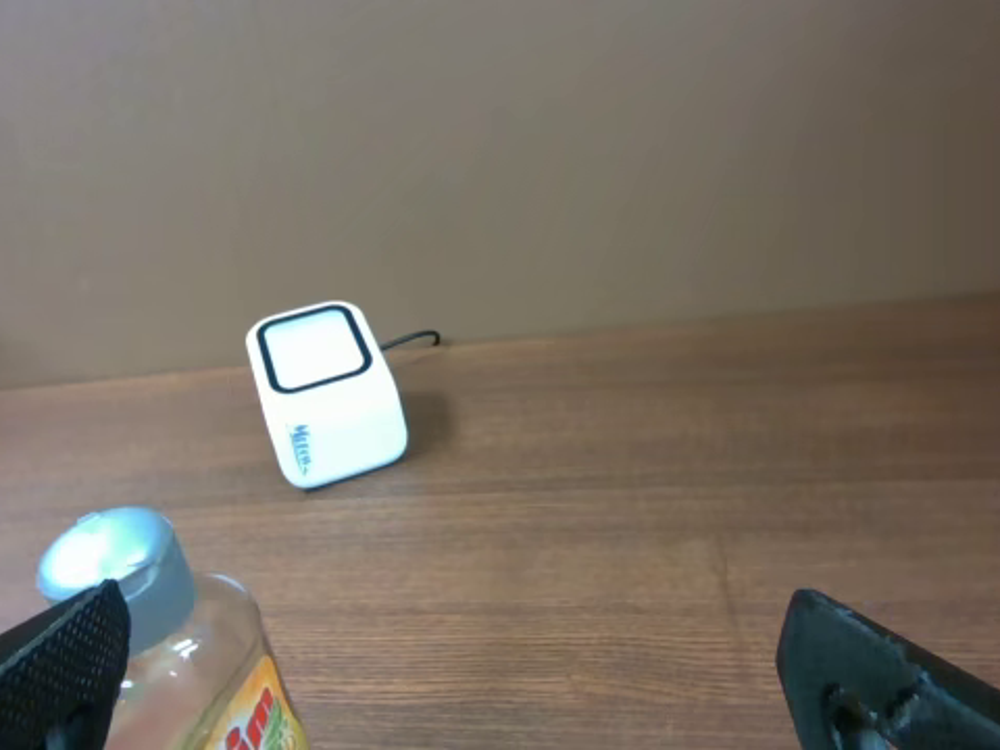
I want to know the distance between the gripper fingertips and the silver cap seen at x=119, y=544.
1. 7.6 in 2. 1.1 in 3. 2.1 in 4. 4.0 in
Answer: 4. 4.0 in
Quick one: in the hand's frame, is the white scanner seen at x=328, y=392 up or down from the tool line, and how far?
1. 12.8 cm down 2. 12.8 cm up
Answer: 1. 12.8 cm down
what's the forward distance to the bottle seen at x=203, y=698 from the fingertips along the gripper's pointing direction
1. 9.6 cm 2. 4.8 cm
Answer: 2. 4.8 cm
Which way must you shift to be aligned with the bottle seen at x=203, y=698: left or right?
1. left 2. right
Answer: 1. left
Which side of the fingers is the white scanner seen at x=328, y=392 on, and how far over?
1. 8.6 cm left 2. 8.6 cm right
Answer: 1. 8.6 cm left
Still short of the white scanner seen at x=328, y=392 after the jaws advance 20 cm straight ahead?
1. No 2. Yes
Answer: 2. Yes
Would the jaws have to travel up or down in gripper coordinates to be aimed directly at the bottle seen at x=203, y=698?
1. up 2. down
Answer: 2. down
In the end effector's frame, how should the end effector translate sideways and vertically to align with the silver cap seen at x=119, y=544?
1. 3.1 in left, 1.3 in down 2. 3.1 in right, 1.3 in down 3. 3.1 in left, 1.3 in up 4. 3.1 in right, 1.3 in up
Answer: 1. 3.1 in left, 1.3 in down
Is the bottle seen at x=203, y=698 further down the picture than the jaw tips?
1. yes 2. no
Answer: 1. yes
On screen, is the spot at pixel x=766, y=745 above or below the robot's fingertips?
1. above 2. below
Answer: 2. below
